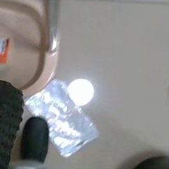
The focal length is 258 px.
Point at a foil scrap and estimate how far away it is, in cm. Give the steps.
Location: (62, 115)
Endpoints: (42, 90), (82, 146)
Size in pixels = √((82 − 42)² + (146 − 90)²) = 69 px
Real size ≈ 17.7 cm
Depth = focal length × real size / size in pixels = 258 × 17.7 / 69 = 66.2 cm
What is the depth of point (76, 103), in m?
0.657
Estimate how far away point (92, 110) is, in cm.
66.5
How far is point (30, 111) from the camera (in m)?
0.639
